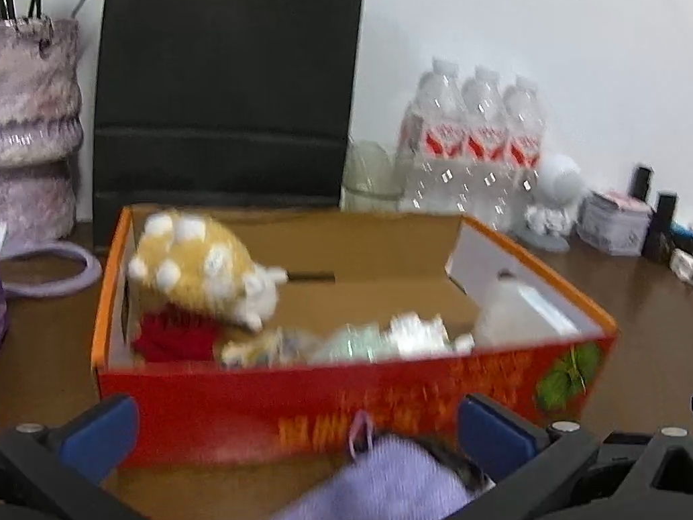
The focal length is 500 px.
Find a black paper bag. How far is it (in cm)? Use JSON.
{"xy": [225, 73], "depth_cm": 44.7}
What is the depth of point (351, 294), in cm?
45.5
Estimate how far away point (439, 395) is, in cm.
26.6
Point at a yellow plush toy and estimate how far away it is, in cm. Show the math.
Pixel: (188, 257)
Edge pixels: (192, 311), (226, 228)
Span in pixels = √((226 − 192)² + (311 − 228)²) = 90 px
True span ≈ 5.3 cm
Distance from the camera = focal length × true span / span in pixels = 500 × 5.3 / 90 = 29.4 cm
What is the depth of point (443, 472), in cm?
22.8
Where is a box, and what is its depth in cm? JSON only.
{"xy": [389, 264], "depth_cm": 48.4}
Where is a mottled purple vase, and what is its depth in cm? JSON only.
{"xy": [24, 97], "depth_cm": 40.4}
